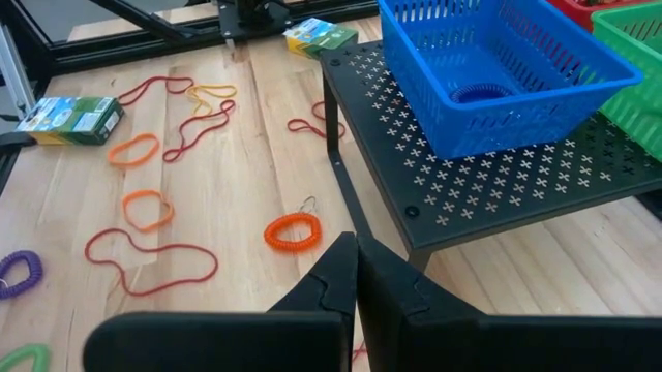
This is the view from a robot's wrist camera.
The camera sees the spot at (237,223) at a depth of 36.3 cm.
A straight line from the spot at (358,50) to the spot at (273,137) would be 17.5 cm long.
The straight-line distance between the spot at (237,223) and the spot at (363,151) is 18.7 cm.
Between the spot at (273,137) and the spot at (630,65), the one that lies farther from the camera is the spot at (273,137).
The spot at (358,50) is more remote from the camera than the spot at (363,151) by 7.5 cm.
Measured in 3D, the distance from the spot at (630,65) to the spot at (353,280) is 21.3 cm.
Of the spot at (232,132) and the spot at (353,280), the shallower in depth is the spot at (353,280).
